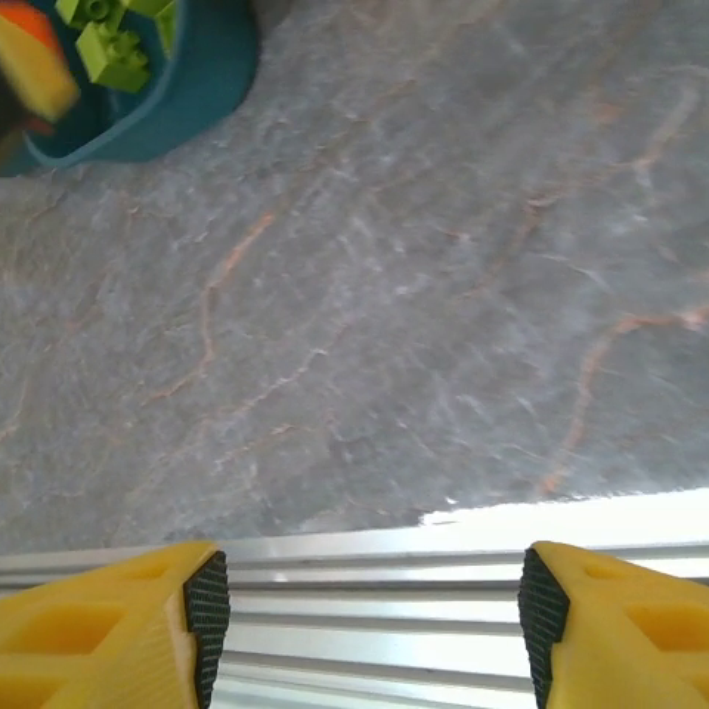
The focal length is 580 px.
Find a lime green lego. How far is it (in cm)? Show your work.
Position in the image: (114, 59)
Edge pixels: (105, 86), (121, 31)
Size in the image = √((121 − 105)² + (86 − 31)²) = 57 px
Actual size ≈ 3.7 cm
Distance from the camera = focal length × actual size ÷ size in the image = 580 × 3.7 ÷ 57 = 37.6 cm
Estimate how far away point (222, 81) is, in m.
0.312
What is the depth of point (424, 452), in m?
0.304
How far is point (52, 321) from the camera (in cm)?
48.2
